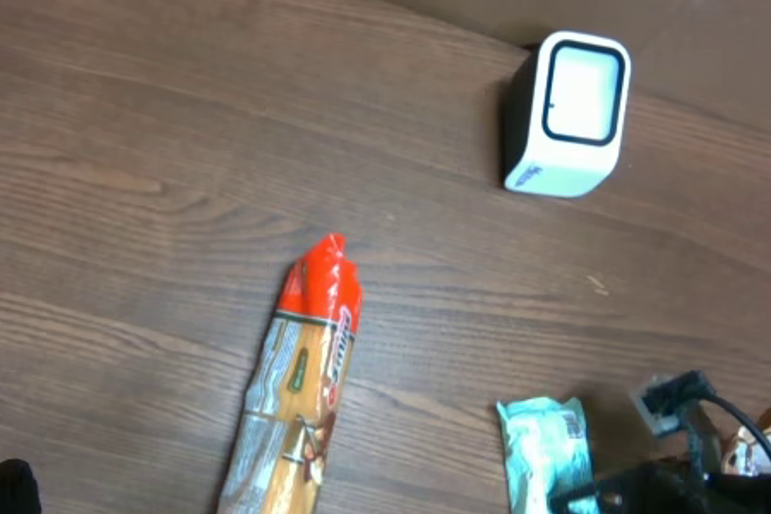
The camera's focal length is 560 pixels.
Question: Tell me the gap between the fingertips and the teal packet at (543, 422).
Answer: That's about 415 millimeters.

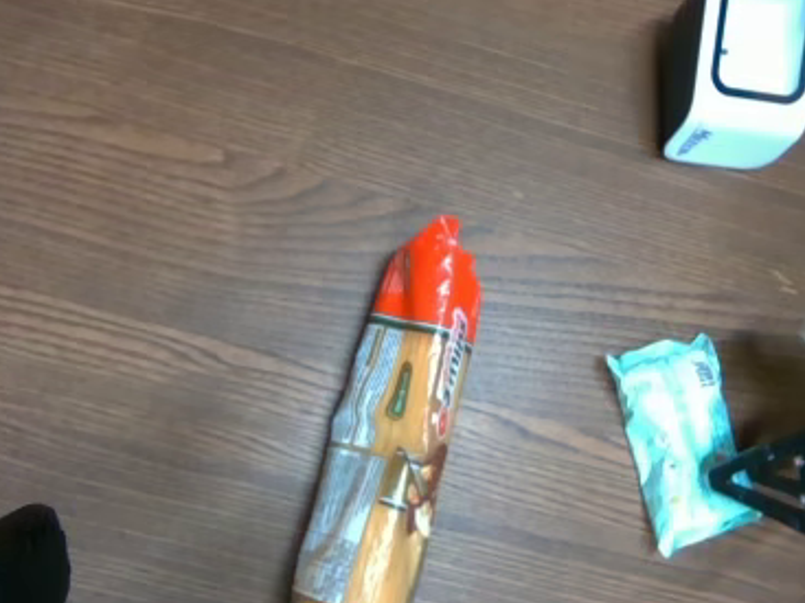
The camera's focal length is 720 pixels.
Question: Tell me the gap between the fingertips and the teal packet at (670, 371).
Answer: That's about 412 millimeters.

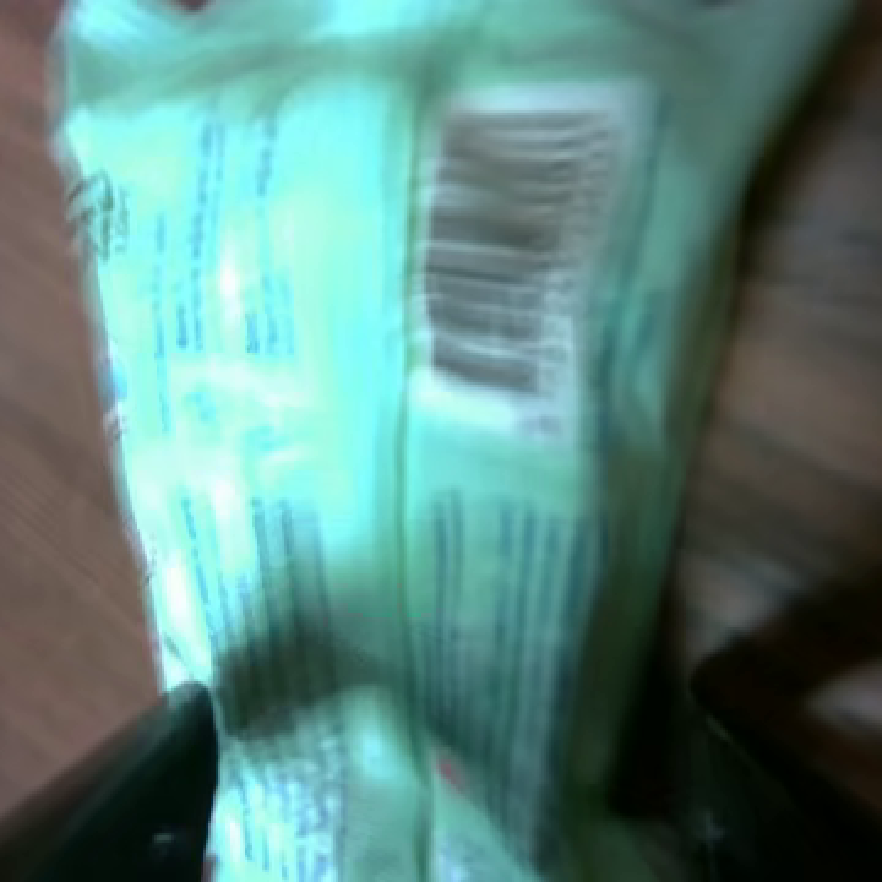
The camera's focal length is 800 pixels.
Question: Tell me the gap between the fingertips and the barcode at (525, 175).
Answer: That's about 63 millimeters.

